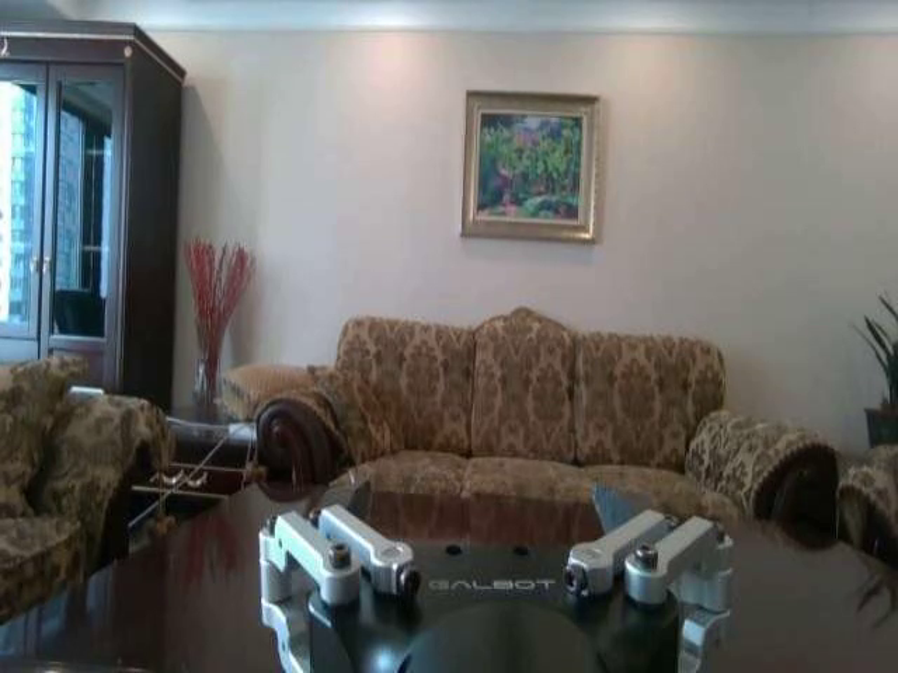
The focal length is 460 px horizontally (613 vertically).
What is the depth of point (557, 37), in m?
2.783
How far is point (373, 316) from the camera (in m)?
2.836
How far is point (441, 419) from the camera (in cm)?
240.6
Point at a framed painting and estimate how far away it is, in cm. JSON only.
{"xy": [531, 143], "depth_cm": 276.0}
